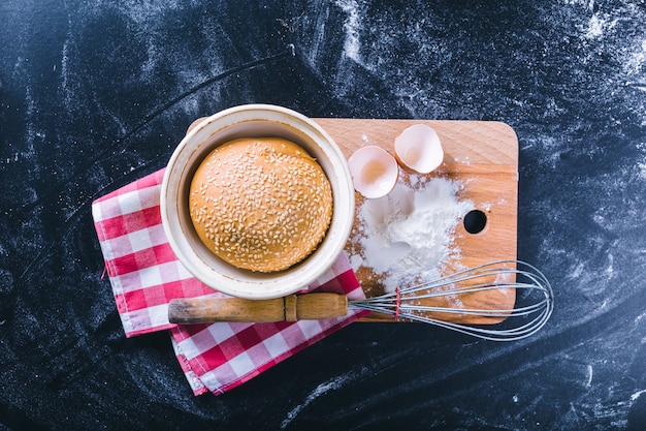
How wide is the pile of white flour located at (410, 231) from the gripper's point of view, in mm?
Around 75 millimeters.
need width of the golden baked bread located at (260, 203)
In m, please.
Around 0.102 meters.
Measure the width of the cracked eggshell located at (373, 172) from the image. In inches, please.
Around 1.7 inches.
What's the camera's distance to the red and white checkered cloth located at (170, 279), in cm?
Around 73.9 centimeters.
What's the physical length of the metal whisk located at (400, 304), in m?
Around 0.315 meters.
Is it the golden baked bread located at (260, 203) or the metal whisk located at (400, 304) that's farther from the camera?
The metal whisk.
